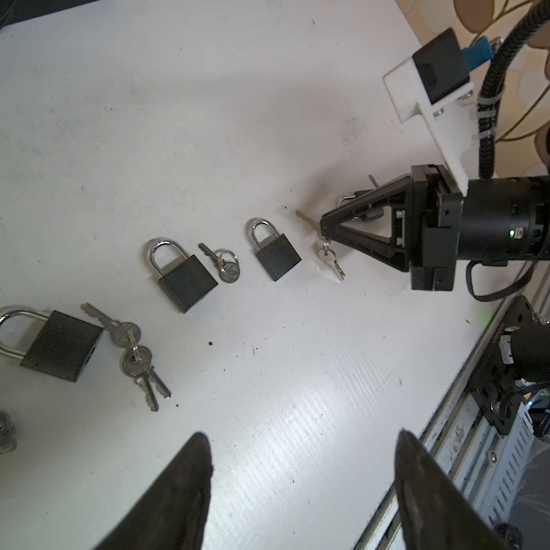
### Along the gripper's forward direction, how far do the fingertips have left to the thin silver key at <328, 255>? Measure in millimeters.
221 mm

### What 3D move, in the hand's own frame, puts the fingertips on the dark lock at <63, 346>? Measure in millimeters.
Left: 139 mm, then down: 27 mm, then forward: 82 mm

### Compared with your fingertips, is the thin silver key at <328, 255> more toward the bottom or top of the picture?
Top

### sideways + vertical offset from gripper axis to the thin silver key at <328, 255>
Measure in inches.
Right: 1.1 in, then down: 1.3 in

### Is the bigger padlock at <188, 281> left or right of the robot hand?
Left

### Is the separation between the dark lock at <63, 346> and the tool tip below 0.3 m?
Yes

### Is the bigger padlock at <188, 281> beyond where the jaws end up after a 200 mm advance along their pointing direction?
No

